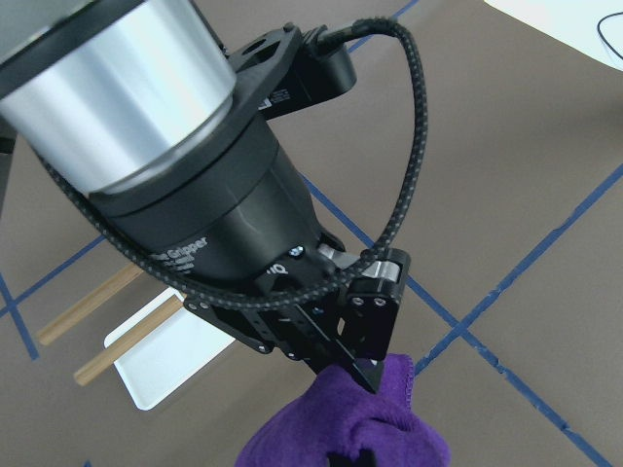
Q: is the spot at (307, 15) further away than 0.95 m from cam
(yes/no)
A: No.
Q: Now find how far the spot at (307, 15) is from the spot at (479, 292).
A: Roughly 0.528 m.
Q: Camera-to-spot at (303, 160) range?
A: Roughly 0.613 m.
Q: What is the depth separation between the spot at (479, 292) and the spot at (379, 177), the farther of the two?
A: Roughly 0.088 m.
Q: nearer the camera? the spot at (95, 59) or the spot at (277, 161)
A: The spot at (95, 59).
Q: How far does the spot at (581, 81) lie from the point of view of this shot?
A: Roughly 0.589 m.
